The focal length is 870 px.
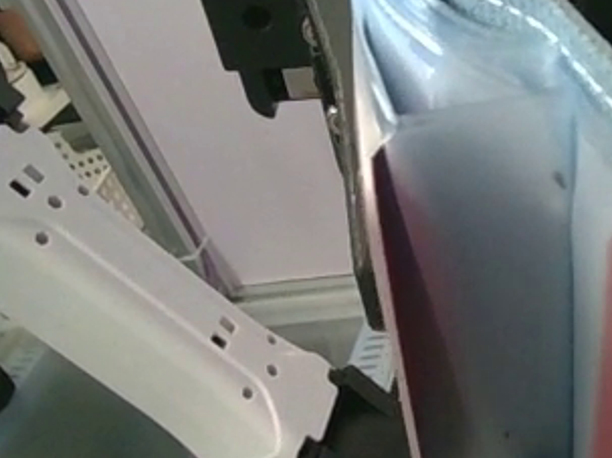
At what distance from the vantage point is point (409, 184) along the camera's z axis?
74mm

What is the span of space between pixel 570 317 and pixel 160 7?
2.117 feet

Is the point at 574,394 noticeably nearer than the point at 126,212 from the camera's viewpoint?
Yes

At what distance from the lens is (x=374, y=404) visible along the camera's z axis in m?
0.441

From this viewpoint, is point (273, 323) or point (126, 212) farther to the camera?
point (126, 212)

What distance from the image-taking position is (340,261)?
78.6cm

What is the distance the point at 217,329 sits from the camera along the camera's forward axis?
1.333 feet

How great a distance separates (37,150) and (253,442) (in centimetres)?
15.8

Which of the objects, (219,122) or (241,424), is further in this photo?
(219,122)

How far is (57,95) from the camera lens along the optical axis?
765mm

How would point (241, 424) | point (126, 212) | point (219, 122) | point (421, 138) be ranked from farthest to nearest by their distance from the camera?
1. point (126, 212)
2. point (219, 122)
3. point (241, 424)
4. point (421, 138)

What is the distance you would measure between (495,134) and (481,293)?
0.050ft

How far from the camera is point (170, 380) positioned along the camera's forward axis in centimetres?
39.8

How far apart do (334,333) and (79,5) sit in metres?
0.327

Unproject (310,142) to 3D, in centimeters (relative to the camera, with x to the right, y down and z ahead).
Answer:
(0.6, -7.0, 71.7)

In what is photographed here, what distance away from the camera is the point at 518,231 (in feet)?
0.250

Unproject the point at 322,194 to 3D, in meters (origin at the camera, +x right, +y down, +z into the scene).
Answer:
(0.017, -0.029, 0.746)

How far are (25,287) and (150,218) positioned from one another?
0.422 meters

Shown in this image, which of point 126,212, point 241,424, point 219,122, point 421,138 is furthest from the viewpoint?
point 126,212

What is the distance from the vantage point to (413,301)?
0.261 feet

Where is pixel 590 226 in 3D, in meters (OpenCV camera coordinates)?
(0.025, 0.000, 0.073)

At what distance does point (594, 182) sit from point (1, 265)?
1.105 feet

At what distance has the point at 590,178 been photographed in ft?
0.234
